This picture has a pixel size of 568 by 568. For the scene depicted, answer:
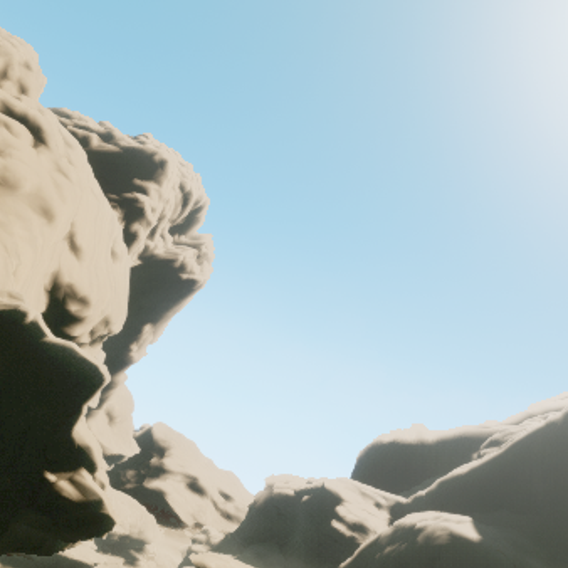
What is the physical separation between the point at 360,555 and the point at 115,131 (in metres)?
46.2

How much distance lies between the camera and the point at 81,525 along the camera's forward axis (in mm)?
16317

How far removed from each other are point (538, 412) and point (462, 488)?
78.3 feet

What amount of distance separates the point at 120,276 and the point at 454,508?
40118mm

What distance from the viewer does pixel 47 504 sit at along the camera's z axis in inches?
609

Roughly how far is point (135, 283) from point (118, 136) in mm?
15410

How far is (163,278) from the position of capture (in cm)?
5957

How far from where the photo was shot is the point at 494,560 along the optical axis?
1703 inches

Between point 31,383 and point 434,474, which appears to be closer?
point 31,383

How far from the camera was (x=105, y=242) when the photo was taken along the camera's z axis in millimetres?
31959

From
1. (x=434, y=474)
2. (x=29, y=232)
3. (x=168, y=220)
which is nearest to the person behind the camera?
(x=29, y=232)

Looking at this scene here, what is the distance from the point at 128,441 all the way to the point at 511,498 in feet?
152

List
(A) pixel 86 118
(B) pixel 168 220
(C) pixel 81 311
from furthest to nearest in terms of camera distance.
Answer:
(B) pixel 168 220
(A) pixel 86 118
(C) pixel 81 311

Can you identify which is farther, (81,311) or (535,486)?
(535,486)

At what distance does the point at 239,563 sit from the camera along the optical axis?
976 inches

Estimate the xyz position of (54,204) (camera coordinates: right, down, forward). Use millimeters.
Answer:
(-11281, -3857, 25216)

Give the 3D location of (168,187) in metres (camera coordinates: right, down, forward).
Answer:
(-12.29, -9.87, 55.52)

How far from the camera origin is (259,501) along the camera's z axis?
67.0m

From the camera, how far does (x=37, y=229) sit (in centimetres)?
2313

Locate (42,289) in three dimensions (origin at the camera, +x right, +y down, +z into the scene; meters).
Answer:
(-12.08, 0.31, 25.33)

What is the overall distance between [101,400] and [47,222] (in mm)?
47679

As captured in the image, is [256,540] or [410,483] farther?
[410,483]

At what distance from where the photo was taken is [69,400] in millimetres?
16282
